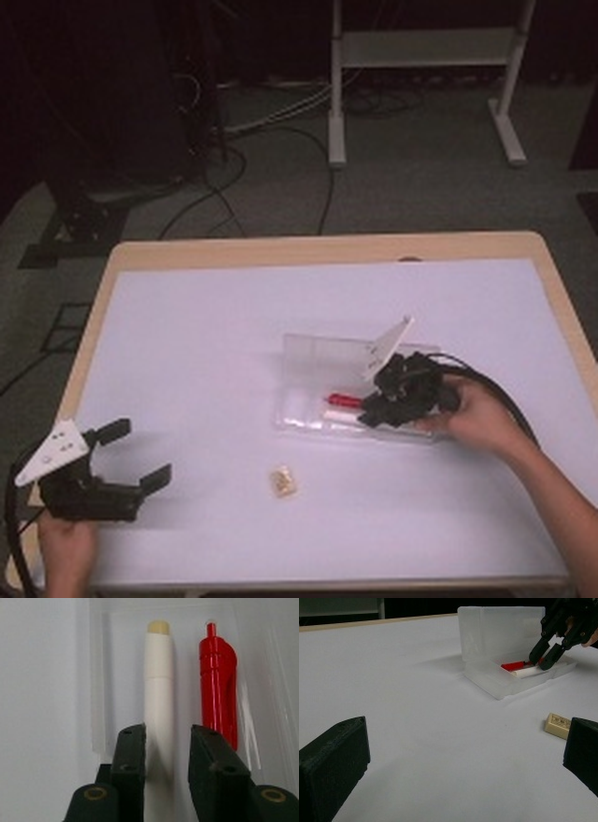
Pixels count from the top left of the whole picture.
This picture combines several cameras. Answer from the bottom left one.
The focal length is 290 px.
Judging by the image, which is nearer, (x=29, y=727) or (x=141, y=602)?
(x=29, y=727)

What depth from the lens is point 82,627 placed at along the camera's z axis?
0.14 meters

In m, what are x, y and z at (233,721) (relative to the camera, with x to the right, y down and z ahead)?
(0.034, 0.005, 0.117)

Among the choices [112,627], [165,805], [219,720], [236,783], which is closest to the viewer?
[236,783]

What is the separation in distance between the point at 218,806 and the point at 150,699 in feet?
0.15

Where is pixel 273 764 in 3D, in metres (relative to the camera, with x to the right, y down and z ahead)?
(0.052, 0.023, 0.121)

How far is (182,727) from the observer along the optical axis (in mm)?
126

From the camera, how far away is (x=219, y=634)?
140 mm

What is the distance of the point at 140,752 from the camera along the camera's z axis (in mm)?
79

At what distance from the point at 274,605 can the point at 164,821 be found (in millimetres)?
118

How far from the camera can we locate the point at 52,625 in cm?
14.2

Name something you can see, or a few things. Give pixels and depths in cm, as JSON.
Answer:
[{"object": "red pen", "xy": [219, 693], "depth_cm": 11.9}, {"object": "white pen", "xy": [159, 693], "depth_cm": 10.2}]

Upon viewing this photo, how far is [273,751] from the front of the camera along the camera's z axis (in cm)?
12.3

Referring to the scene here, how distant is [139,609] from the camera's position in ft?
0.47

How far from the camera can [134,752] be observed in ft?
0.26

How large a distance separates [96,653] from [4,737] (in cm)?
5.7

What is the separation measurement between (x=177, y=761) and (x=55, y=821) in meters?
0.06

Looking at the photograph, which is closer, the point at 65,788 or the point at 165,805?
the point at 165,805
